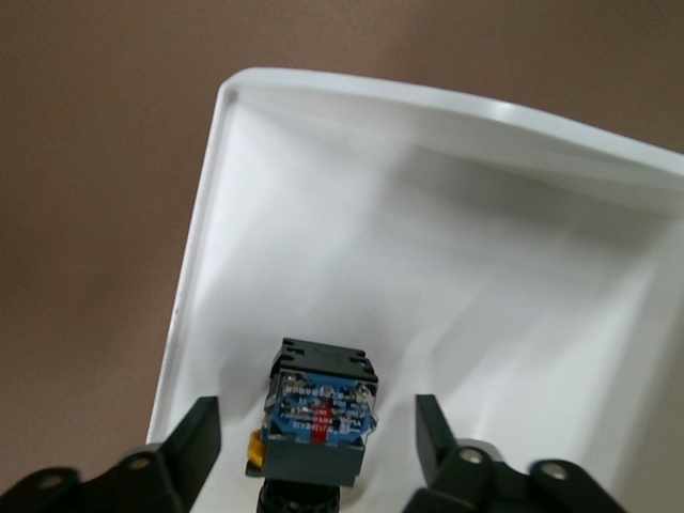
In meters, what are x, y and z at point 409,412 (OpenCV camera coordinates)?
(0.028, 0.066, 0.177)

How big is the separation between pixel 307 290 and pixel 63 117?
293mm

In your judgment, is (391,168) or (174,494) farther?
(391,168)

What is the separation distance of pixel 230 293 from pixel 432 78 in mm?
285

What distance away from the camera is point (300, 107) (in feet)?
0.453

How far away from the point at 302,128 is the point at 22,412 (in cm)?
39.3

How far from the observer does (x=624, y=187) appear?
0.452 ft

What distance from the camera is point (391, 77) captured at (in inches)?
13.76

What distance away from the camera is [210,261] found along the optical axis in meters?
0.153

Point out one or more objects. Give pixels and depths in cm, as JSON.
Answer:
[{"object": "drawer floor", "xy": [449, 246], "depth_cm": 16.7}, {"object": "button", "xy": [319, 419], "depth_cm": 13.8}]

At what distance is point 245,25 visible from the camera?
1.080 feet

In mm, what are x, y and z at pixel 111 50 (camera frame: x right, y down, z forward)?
(-183, -163, 321)

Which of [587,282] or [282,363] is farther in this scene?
[587,282]

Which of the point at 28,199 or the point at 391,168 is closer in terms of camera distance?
the point at 391,168

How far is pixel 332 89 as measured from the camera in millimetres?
109

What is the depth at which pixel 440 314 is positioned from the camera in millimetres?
172

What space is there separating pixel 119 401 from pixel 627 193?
41.1 cm

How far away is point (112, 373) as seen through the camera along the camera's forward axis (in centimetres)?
36.8
